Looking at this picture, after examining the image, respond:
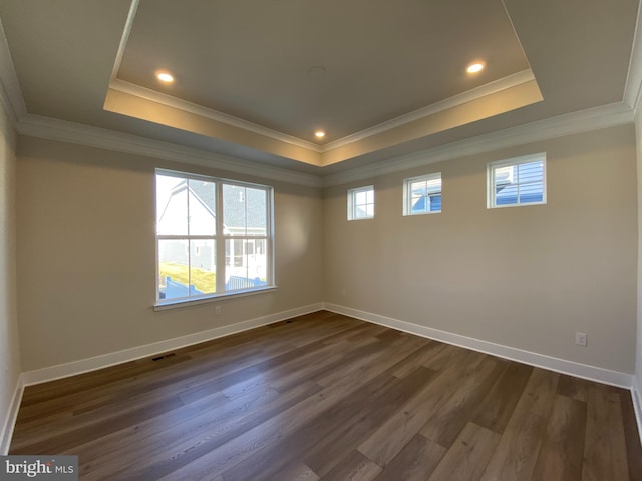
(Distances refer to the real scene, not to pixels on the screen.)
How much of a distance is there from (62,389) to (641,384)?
4803mm

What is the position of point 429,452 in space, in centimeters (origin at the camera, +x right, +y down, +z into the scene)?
(70, 136, 172)

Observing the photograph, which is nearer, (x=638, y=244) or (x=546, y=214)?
(x=638, y=244)

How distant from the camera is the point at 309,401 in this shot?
89.7 inches

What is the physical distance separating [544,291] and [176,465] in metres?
3.54

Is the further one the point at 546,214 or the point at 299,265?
the point at 299,265

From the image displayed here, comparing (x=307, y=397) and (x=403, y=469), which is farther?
(x=307, y=397)

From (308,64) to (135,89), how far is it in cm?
168

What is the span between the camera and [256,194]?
4.34 meters

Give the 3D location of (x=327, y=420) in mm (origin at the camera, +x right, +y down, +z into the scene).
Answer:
(49, 1360, 2037)

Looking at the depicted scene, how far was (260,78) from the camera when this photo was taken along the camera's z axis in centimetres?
246

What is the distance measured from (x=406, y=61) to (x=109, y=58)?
7.12ft

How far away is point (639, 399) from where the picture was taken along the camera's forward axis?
206cm

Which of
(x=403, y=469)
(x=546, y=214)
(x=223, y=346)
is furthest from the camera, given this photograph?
(x=223, y=346)

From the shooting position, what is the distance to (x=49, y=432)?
6.21ft

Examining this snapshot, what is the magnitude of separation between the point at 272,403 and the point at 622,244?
3.43 m

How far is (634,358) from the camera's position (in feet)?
7.86

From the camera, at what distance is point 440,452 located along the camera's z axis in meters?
1.72

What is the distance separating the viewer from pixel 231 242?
13.2ft

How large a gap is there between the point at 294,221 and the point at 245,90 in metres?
2.42

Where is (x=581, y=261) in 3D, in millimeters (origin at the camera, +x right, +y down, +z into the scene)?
(2550, 201, 2643)

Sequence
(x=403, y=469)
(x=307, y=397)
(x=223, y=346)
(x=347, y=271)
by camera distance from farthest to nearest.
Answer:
(x=347, y=271)
(x=223, y=346)
(x=307, y=397)
(x=403, y=469)

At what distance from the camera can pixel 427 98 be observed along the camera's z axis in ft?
9.34
